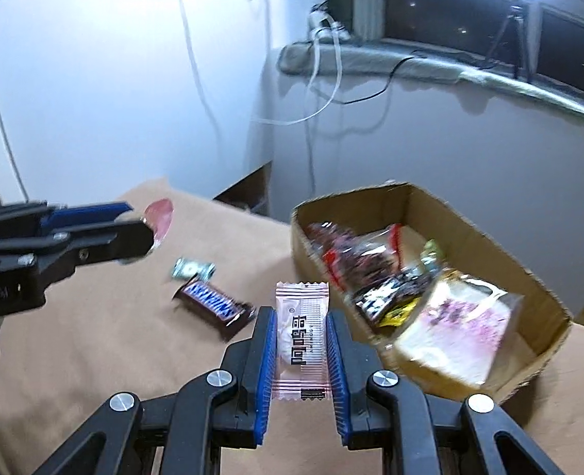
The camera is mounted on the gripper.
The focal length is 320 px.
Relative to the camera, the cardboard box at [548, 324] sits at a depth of 0.21 metres.
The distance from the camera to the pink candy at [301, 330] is 0.12 metres.
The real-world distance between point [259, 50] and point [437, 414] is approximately 0.79 metres.
